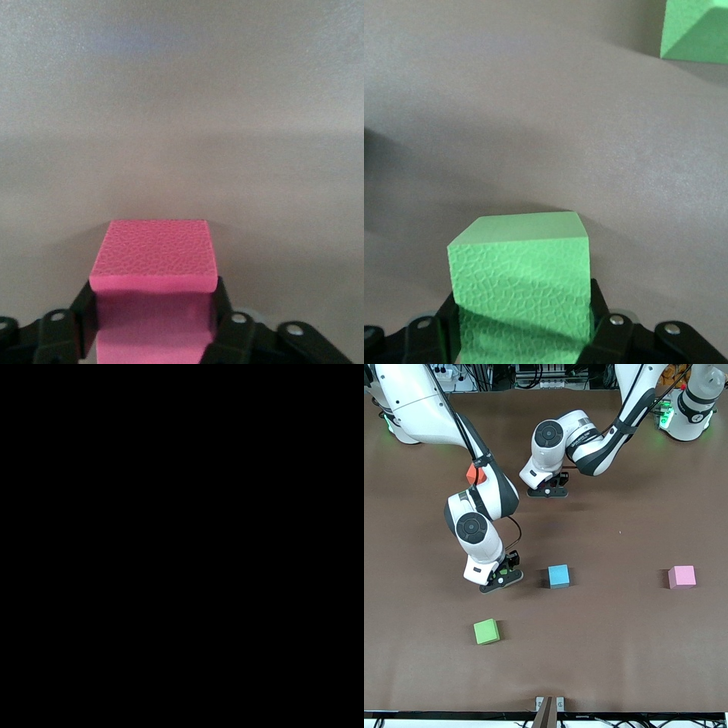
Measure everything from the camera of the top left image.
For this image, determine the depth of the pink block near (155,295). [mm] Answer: Approximately 130 mm
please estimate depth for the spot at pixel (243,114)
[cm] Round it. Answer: Approximately 17 cm
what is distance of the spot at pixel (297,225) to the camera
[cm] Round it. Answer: Approximately 19 cm
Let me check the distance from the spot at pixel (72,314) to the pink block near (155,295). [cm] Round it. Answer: Approximately 3 cm
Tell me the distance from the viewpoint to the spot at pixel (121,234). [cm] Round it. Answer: Approximately 16 cm
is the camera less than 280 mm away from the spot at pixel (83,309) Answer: Yes
